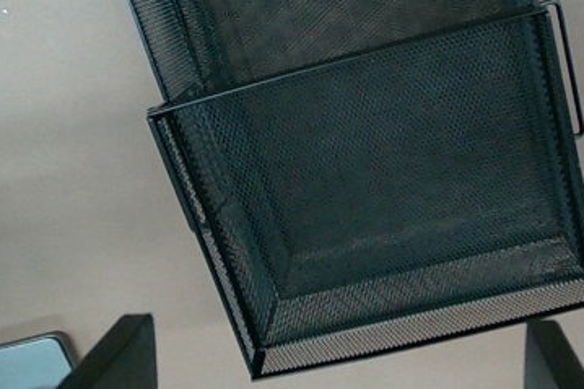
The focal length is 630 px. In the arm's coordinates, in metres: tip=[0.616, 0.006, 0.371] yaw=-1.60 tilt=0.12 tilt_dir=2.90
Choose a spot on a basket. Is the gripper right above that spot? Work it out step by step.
Basket: at (363, 134)
Spot straight below the gripper: (381, 74)
Error right in the picture: about -0.015 m
Error up in the picture: about -0.052 m
Picture right, in the arm's axes = (cos(yaw), sin(yaw)) = (cos(-1.60), sin(-1.60)) = (-0.029, -1.000)
Picture up, in the arm's axes = (-sin(yaw), cos(yaw)) = (1.000, -0.029)
Move = error right * picture right + error up * picture up = -0.015 * (-0.029, -1.000) + (-0.052) * (1.000, -0.029) = (-0.052, 0.017) m
Goal = tip + move = (0.616, 0.006) + (-0.052, 0.017) = (0.564, 0.023) m
Distance to move = sqrt((-0.052)^2 + 0.017^2) = 0.055 m
Lined up (within 0.02 m)? 0.055 >= 0.02, so no
